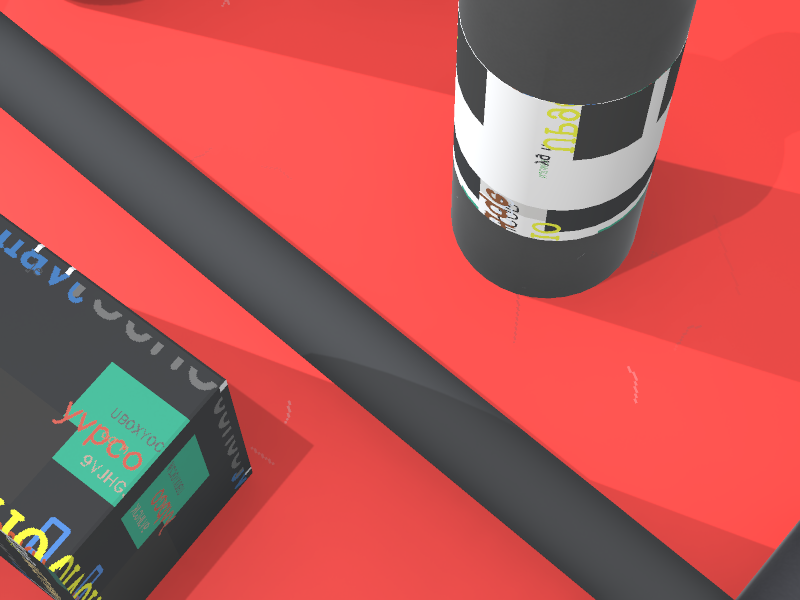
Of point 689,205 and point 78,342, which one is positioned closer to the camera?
point 78,342

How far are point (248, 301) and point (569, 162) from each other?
0.376ft

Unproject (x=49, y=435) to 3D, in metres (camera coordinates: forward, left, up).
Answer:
(0.415, 0.089, -0.035)

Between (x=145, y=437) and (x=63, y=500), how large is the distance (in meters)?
0.03

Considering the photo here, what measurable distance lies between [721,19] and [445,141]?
0.11m

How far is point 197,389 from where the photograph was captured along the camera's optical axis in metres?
0.42

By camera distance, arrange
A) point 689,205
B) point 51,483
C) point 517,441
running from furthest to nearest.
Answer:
point 689,205, point 517,441, point 51,483

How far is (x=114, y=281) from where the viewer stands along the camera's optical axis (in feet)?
1.70

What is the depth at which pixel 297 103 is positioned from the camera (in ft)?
1.79

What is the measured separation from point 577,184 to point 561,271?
0.06m

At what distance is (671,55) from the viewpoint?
0.41 m

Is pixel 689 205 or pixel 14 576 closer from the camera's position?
pixel 14 576

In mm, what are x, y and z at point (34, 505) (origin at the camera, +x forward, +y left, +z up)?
(407, 91, -51)

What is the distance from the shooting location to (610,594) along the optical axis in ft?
1.49

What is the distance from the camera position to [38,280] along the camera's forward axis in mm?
434

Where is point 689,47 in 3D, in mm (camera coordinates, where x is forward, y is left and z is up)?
(552, -98, 86)

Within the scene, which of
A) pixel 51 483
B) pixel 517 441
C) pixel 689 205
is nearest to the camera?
pixel 51 483

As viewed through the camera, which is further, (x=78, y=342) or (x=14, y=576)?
(x=14, y=576)

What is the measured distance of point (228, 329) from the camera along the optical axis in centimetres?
51.0

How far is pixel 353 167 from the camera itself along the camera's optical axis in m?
0.53

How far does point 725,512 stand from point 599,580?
0.172ft

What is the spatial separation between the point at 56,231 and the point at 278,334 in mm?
87

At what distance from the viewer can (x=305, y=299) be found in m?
0.49
